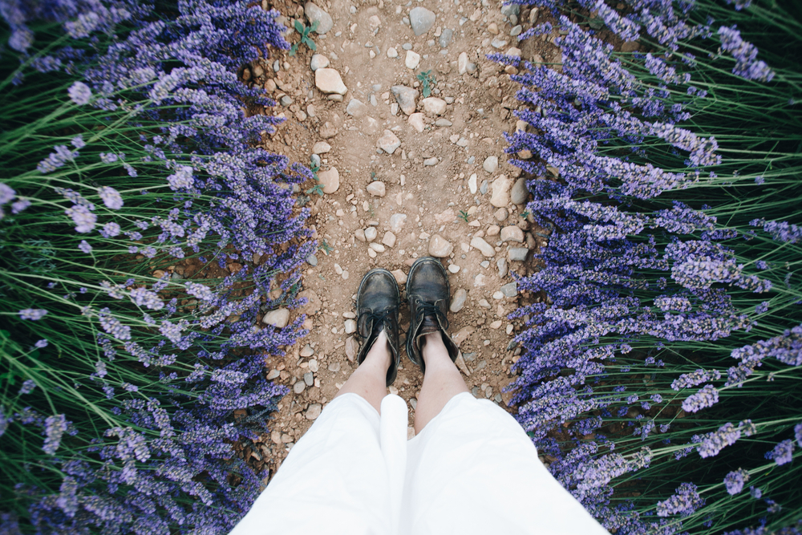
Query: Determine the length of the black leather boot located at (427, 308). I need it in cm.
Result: Approx. 26.0 centimeters
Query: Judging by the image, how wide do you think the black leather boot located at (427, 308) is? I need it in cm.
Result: Approx. 8.7 centimeters
